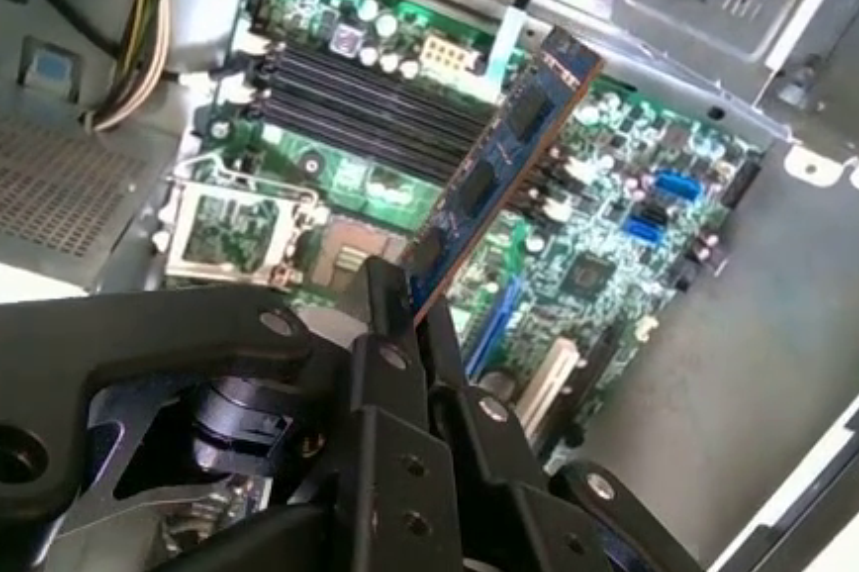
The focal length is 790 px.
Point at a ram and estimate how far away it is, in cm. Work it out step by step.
Location: (515, 141)
Opposite edges: (409, 295), (580, 43)
Apparent span = √((580 − 409)² + (295 − 43)²) = 305 px
True span ≈ 5.1 cm
Distance from the camera = focal length × true span ÷ apparent span = 790 × 5.1 ÷ 305 = 13.2 cm
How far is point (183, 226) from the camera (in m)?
0.346
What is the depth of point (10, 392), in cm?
7.4
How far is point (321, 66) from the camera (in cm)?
32.7
